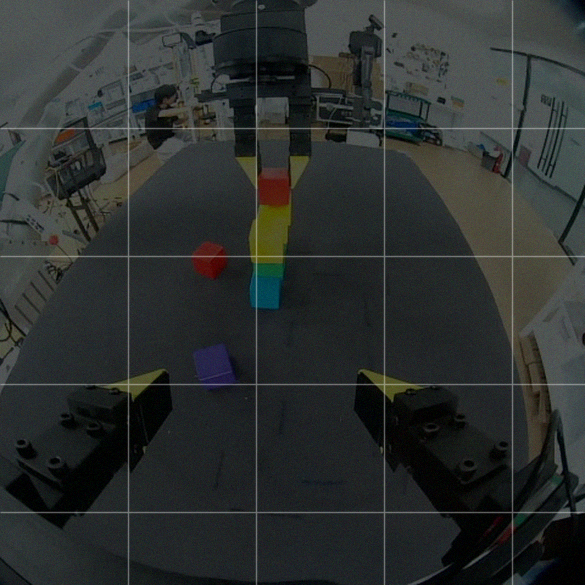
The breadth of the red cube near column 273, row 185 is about 3.2 cm.
